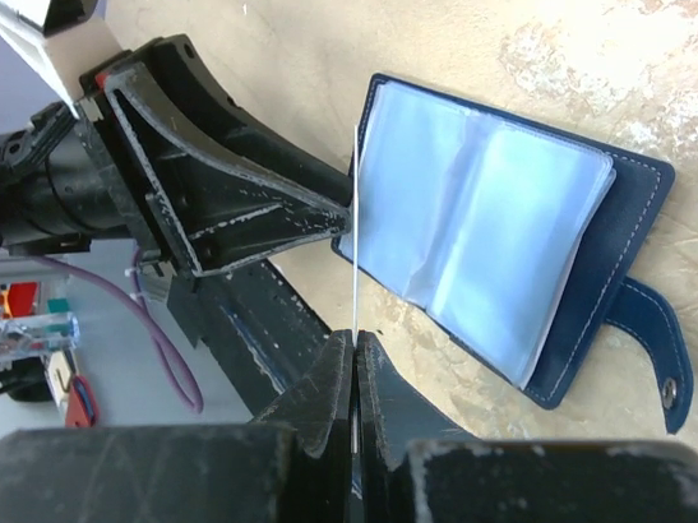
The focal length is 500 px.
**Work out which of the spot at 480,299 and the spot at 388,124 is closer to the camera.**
The spot at 480,299 is closer.

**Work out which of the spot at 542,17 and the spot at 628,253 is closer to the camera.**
The spot at 628,253 is closer.

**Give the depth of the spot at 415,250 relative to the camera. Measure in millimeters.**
The depth is 244 millimetres.

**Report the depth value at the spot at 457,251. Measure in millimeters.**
226 millimetres, roughly.

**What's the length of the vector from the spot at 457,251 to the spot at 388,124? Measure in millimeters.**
Roughly 75 millimetres.

